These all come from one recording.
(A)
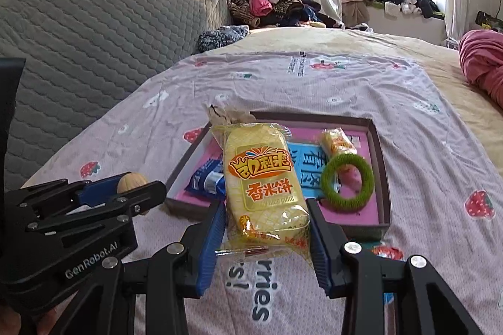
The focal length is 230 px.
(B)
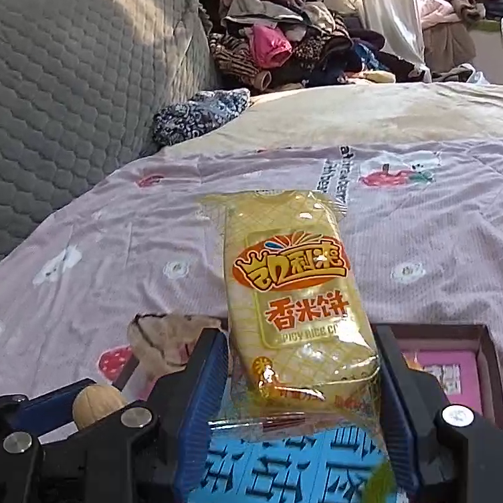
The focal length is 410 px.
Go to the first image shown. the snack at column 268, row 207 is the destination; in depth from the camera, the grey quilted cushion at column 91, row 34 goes closer
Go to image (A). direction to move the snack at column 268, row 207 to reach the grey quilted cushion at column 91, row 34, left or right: left
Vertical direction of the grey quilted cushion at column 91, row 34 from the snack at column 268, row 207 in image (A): up
